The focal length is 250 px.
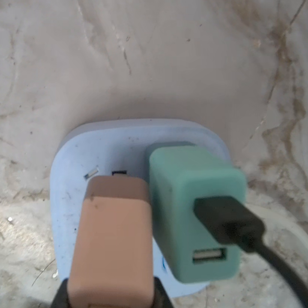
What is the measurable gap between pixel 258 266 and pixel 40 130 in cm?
17.9

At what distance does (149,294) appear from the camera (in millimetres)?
73

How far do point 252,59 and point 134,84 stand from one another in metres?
0.072

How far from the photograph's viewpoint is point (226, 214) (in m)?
0.086

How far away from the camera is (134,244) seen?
0.266 ft

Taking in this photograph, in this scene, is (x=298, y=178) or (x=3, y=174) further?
(x=298, y=178)

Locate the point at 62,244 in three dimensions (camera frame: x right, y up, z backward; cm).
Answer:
(-4.8, -4.4, -12.6)

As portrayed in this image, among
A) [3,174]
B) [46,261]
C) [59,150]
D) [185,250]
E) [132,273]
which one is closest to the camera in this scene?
[132,273]

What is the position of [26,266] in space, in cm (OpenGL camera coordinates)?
(-8.6, -7.0, -15.8)

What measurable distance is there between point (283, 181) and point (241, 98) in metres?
0.063

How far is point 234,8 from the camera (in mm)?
151

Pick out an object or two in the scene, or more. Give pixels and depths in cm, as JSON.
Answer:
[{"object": "teal adapter", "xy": [188, 214], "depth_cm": 9.4}, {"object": "pink adapter", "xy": [109, 236], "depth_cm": 8.2}]

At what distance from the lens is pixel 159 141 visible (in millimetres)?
128

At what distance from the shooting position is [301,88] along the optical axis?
0.573 ft

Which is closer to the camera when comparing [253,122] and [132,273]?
[132,273]

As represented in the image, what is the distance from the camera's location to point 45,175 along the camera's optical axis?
0.481 feet

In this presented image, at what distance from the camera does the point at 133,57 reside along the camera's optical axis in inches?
5.64

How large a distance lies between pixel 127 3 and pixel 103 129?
2.68 inches
